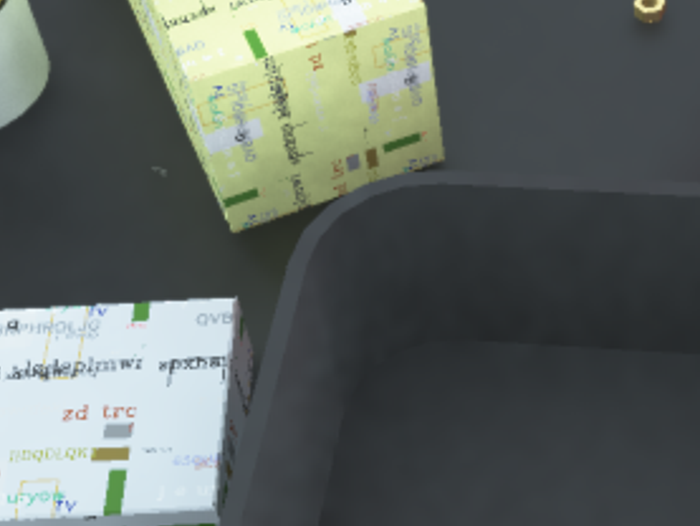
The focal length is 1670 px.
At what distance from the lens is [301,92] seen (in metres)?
0.506

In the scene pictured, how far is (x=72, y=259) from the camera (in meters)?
0.540

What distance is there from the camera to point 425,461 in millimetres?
467

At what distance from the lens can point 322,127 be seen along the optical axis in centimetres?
51.9

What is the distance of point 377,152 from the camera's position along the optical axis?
53.5cm

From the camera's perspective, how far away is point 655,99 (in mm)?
554

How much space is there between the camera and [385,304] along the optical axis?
477 millimetres

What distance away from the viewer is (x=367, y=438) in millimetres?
475
